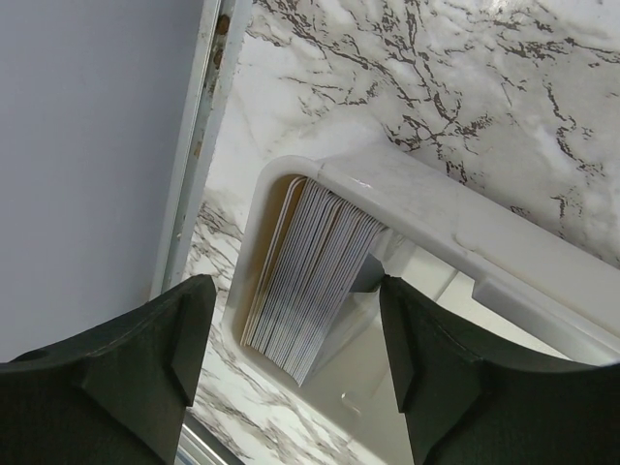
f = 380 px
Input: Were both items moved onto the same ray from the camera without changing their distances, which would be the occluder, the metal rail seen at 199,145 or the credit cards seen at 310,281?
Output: the credit cards
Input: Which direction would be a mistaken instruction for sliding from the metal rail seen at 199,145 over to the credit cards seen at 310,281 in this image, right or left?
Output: left
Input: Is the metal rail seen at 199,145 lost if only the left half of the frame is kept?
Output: no
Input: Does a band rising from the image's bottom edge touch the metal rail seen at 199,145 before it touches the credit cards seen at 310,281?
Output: no
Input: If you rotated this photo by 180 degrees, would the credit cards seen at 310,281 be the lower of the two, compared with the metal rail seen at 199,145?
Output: no
